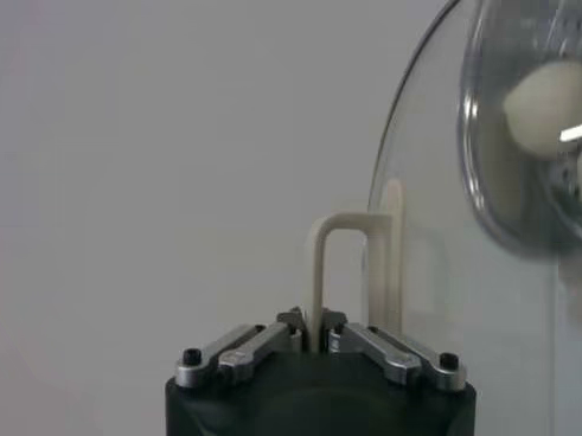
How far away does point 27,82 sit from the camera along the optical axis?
1.934 feet

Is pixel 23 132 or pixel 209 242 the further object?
pixel 23 132

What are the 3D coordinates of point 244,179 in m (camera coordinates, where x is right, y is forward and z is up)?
(-0.064, 0.545, 0.053)

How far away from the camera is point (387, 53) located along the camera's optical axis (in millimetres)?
570

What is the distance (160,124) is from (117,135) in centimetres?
6.5

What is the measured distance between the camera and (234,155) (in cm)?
55.6

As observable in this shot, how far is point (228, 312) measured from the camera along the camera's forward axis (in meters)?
0.511

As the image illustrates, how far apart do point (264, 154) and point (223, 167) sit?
61 millimetres

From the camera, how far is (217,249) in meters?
0.528

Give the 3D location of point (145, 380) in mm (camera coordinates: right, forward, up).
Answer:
(-192, 511, -214)

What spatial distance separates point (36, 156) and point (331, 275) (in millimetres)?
463

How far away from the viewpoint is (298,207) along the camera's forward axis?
1.745 ft

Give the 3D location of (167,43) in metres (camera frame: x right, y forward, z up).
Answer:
(-0.188, 0.595, 0.266)

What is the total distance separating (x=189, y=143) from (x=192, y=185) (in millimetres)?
64

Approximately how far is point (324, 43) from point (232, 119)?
0.177 metres

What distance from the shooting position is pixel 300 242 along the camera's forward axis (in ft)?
1.723

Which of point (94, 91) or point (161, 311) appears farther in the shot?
point (94, 91)

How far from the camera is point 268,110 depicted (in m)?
0.567

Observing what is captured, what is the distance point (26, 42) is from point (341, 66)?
1.592 ft

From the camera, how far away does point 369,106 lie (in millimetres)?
557
